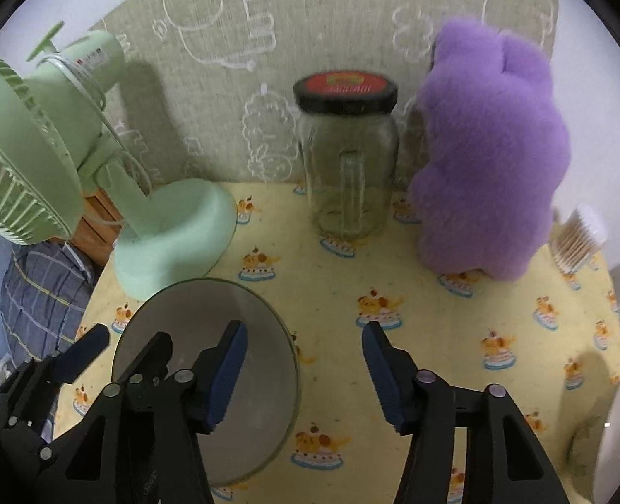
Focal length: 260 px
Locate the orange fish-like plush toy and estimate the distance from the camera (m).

not found

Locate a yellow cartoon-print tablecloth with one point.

(430, 309)

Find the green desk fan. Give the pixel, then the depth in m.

(169, 235), 0.242 m

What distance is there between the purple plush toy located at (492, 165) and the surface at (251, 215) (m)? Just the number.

0.231

